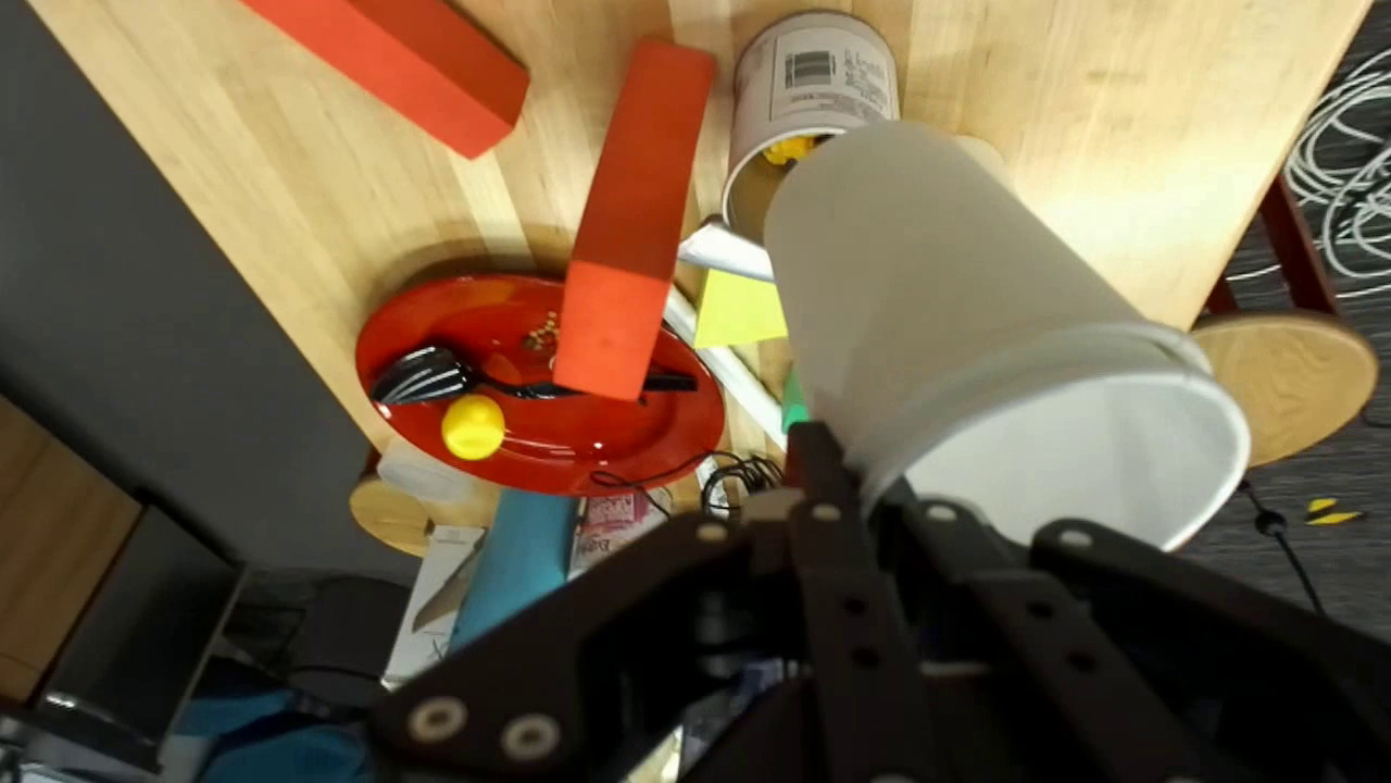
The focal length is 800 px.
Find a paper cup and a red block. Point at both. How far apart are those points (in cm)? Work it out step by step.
Paper cup: at (997, 387), depth ≈ 13.5 cm
Red block: at (635, 208), depth ≈ 29.4 cm
Gap across the image ≈ 9.9 cm
Depth gap = 29.4 − 13.5 = 15.9 cm
Distance = √(gap across the image² + depth gap²) = √(9.9² + 15.9²) = 18.7 cm
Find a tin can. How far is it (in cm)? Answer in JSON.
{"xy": [818, 72], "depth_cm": 31.8}
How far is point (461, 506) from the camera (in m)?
0.729
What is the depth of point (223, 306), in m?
1.962
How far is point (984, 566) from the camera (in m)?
0.111
